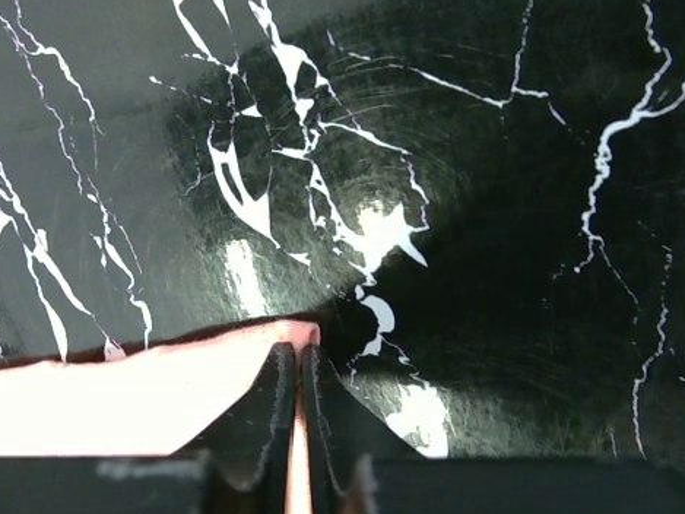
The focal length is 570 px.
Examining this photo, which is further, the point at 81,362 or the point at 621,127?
the point at 81,362

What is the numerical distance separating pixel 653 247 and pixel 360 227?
0.192 ft

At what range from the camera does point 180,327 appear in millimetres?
170

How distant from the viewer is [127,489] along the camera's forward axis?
0.032 meters

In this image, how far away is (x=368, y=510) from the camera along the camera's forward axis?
3.2 cm

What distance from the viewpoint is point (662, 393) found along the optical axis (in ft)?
0.382

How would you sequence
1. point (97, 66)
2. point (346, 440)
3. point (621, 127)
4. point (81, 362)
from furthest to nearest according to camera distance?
point (81, 362)
point (97, 66)
point (621, 127)
point (346, 440)

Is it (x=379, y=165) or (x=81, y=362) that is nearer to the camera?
(x=379, y=165)

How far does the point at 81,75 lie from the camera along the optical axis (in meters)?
0.151

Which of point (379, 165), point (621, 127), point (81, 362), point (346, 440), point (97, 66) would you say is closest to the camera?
point (346, 440)

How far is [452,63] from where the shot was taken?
11.1 cm

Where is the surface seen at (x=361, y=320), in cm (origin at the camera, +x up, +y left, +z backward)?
(-1.6, -0.5, -14.1)

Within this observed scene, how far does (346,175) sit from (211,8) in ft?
0.159

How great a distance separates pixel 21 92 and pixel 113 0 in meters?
0.048

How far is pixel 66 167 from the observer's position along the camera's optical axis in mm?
166

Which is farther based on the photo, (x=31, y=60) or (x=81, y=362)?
(x=81, y=362)

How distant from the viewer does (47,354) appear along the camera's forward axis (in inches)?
8.15

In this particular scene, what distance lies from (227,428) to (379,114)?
7.0 centimetres

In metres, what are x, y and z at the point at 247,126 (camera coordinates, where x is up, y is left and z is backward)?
(0.031, 0.023, -0.135)

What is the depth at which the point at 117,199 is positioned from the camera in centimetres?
16.2

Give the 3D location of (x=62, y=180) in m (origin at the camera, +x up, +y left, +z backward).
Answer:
(0.023, 0.085, -0.169)

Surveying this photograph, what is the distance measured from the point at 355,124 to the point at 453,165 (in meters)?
0.023

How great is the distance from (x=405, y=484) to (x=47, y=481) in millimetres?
21
